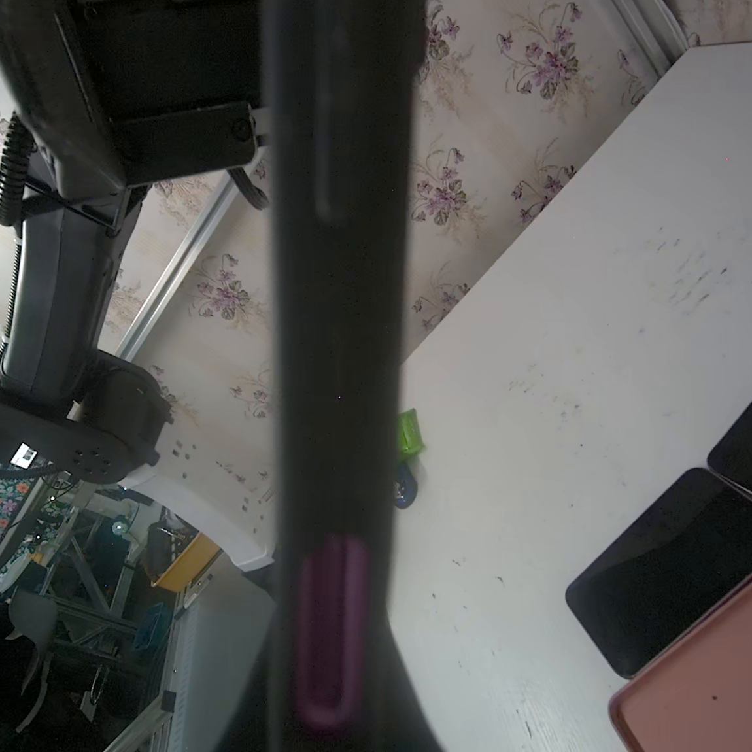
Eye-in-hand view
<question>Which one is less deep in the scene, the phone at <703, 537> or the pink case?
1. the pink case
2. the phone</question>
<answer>1.</answer>
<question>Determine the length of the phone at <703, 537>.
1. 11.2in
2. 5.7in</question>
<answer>2.</answer>
